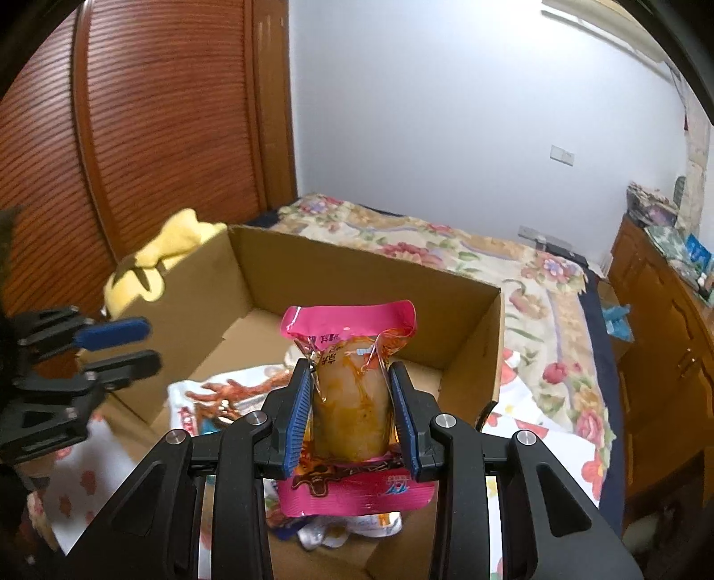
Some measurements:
Q: How do the surface at [550, 298] and the yellow plush compare, which is closer to the camera?
A: The yellow plush.
Q: Where in the image do you see an open box, and how far from the camera (in centimetres)?
A: [357, 285], 26.7 centimetres
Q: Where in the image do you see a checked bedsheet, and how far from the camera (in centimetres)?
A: Not found.
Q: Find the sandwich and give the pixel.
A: Not found.
Q: Would you say the pink pouch or the surface at [367, 88] is farther from the camera?
A: The surface at [367, 88].
